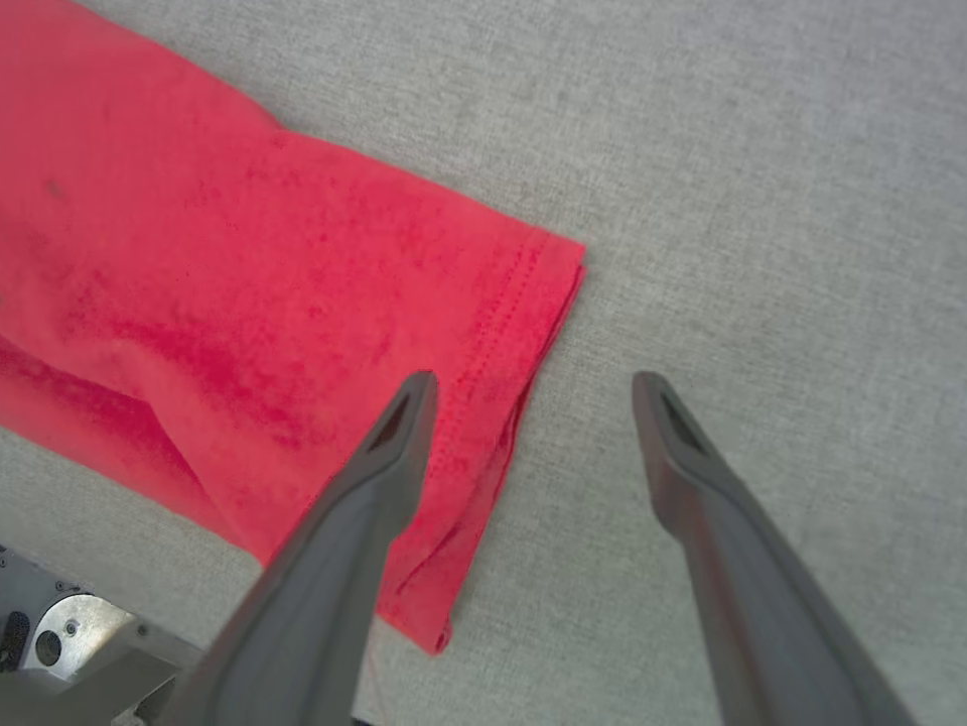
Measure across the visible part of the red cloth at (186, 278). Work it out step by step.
True span ~ 12.8 cm
Edges: (95, 469), (266, 113)
Span in pixels = sqrt((266 - 95)**2 + (469 - 113)**2) = 395 px
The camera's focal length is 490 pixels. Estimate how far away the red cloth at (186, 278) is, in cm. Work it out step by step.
Distance from the camera = focal length * true span / span in pixels = 490 * 12.8 / 395 = 15.9 cm
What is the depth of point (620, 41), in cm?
15.4
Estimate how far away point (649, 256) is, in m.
0.150
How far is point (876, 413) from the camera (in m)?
0.147
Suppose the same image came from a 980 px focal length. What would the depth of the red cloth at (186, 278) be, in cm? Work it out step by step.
Distance from the camera = focal length * true span / span in pixels = 980 * 12.8 / 395 = 31.8 cm
